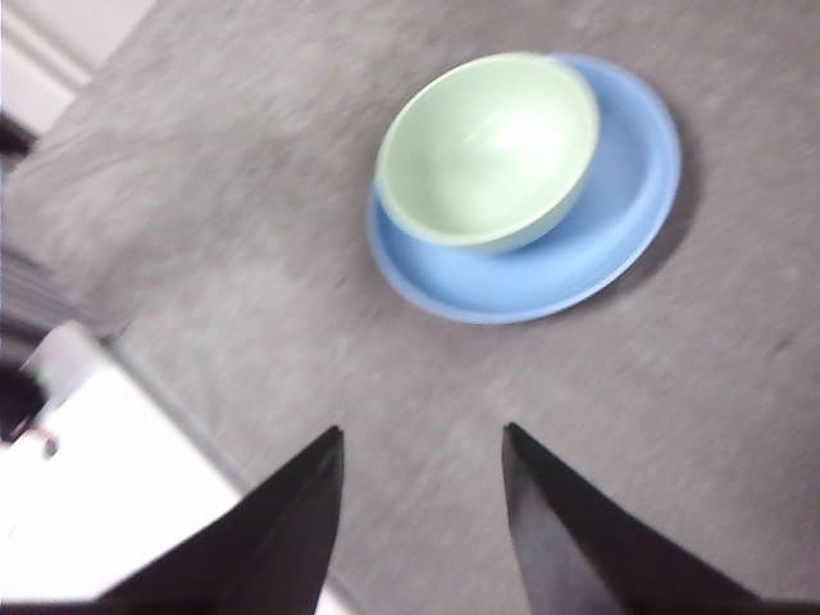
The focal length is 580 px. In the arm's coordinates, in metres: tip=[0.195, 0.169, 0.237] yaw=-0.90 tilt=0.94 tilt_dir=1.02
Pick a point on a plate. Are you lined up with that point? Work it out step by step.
Plate: at (628, 206)
Going straight down, the gripper lands at: (597, 548)
Gap right in the picture ≈ 0.046 m
Gap up in the picture ≈ 0.192 m
Picture right, in the arm's axes = (cos(yaw), sin(yaw)) = (cos(-0.90), sin(-0.90)) = (0.622, -0.783)
Picture up, in the arm's axes = (-sin(yaw), cos(yaw)) = (0.783, 0.622)
Move = gap right * picture right + gap up * picture up = 0.046 * (0.622, -0.783) + 0.192 * (0.783, 0.622) = (0.179, 0.083) m
Target = tip + move = (0.195, 0.169) + (0.179, 0.083) = (0.374, 0.252) m
Distance to move = sqrt(0.179^2 + 0.083^2) = 0.197 m
Lined up (within 0.02 m)? 0.197 >= 0.02, so no
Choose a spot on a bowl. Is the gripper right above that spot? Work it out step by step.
Bowl: at (490, 146)
Going straight down, the gripper lands at: (597, 548)
Gap right in the picture ≈ -0.034 m
Gap up in the picture ≈ 0.260 m
Picture right, in the arm's axes = (cos(yaw), sin(yaw)) = (cos(-0.90), sin(-0.90)) = (0.622, -0.783)
Picture up, in the arm's axes = (-sin(yaw), cos(yaw)) = (0.783, 0.622)
Move = gap right * picture right + gap up * picture up = -0.034 * (0.622, -0.783) + 0.260 * (0.783, 0.622) = (0.182, 0.188) m
Target = tip + move = (0.195, 0.169) + (0.182, 0.188) = (0.377, 0.357) m
Distance to move = sqrt(0.182^2 + 0.188^2) = 0.262 m
Lined up (within 0.02 m)? 0.262 >= 0.02, so no
